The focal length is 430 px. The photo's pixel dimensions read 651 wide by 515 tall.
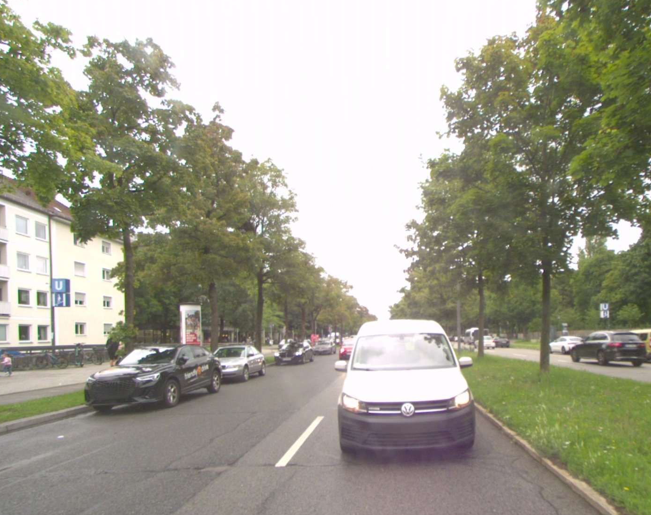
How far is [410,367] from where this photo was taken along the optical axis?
6.51 metres

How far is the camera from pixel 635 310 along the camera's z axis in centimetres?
4857

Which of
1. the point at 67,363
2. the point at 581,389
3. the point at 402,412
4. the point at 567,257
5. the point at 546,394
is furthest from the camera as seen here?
the point at 67,363

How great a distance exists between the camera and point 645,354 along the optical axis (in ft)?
50.4

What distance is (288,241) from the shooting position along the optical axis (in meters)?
26.5

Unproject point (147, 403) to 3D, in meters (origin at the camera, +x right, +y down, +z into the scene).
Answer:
(-3.98, 3.33, 9.95)

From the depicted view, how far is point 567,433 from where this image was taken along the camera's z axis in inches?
198

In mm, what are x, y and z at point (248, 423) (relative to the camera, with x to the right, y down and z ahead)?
(-1526, 3310, 8382)

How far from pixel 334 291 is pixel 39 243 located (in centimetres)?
2673

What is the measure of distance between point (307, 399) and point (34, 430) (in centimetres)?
578

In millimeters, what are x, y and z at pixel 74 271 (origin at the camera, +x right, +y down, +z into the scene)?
(-23270, 1776, 45122)

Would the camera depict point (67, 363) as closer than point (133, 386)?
No

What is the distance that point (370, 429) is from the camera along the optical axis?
15.4ft

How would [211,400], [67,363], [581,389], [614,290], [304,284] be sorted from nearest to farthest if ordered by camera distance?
[581,389] < [211,400] < [67,363] < [304,284] < [614,290]

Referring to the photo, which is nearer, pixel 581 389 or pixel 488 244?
pixel 581 389

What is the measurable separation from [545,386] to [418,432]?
6805 mm

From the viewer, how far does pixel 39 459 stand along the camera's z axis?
683cm

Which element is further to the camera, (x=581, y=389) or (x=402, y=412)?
(x=581, y=389)

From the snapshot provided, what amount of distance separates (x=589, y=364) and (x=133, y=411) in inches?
769

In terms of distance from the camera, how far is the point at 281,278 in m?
27.8

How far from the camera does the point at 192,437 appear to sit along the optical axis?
7539 mm

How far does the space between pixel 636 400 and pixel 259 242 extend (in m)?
19.0

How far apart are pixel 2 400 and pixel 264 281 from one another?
18.3 m
